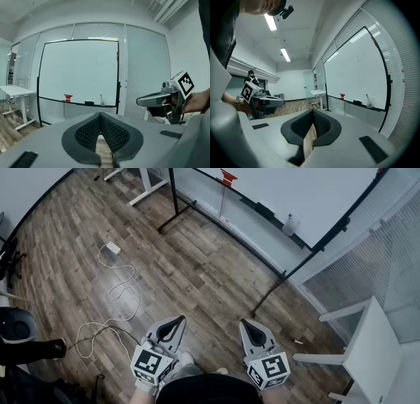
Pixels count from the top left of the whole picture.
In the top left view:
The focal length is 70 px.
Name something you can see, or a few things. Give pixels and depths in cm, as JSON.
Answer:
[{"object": "board", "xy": [79, 71], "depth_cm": 83.2}]

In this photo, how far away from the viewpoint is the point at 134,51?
1153mm

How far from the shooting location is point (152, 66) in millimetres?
1168

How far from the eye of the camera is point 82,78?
83.6 centimetres

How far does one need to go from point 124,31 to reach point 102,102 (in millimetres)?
1414

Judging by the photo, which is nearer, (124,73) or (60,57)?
(60,57)

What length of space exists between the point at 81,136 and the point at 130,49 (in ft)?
4.565

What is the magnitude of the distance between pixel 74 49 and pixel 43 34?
4.780ft

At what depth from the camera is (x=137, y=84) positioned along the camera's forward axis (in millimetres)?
1153

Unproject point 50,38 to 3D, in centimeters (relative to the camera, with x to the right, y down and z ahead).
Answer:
(-128.6, -108.8, 111.8)

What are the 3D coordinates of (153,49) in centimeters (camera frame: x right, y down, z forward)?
(103.6, -70.3, 117.2)

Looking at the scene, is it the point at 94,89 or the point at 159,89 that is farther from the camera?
the point at 159,89

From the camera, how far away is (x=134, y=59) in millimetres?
1151

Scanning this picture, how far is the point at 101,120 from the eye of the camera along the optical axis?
0.331 feet

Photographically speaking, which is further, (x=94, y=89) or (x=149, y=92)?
(x=149, y=92)

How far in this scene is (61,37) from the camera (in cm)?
113.1

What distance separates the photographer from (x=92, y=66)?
0.842m

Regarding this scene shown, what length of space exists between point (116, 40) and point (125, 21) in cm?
86.9
